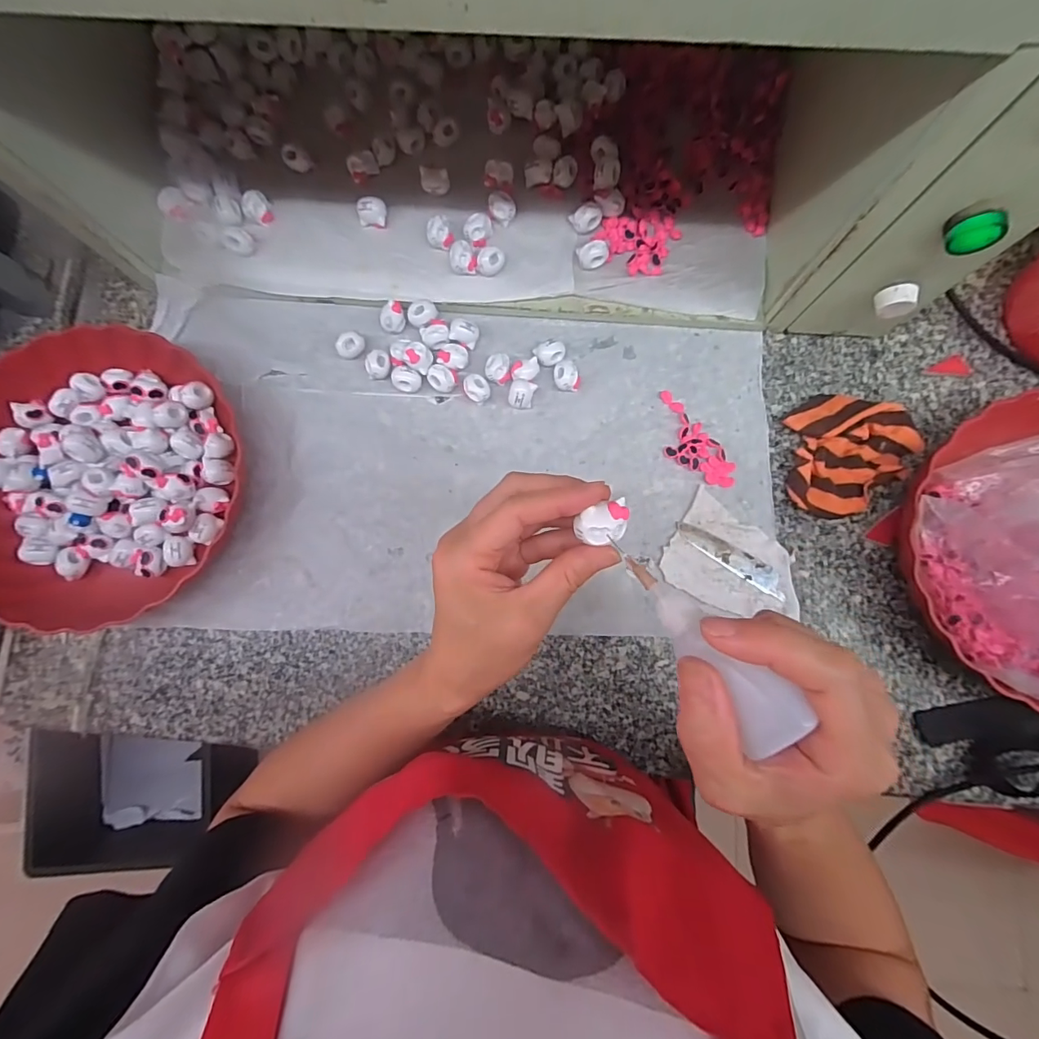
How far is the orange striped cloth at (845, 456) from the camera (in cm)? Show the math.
Edges: (793, 450), (923, 450)
Real span ≈ 11.0 cm
Span in pixels = 923 - 793 = 130 px
Focal length ≈ 470 px
Distance from the camera = focal length * real span / span in pixels = 470 * 11.0 / 130 = 39.8 cm
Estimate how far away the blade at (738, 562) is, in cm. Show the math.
Edges: (677, 528), (785, 595)
Real span ≈ 10.8 cm
Span in pixels = sqrt((785 - 677)^2 + (595 - 528)^2) = 127 px
Distance from the camera = focal length * real span / span in pixels = 470 * 10.8 / 127 = 40.0 cm
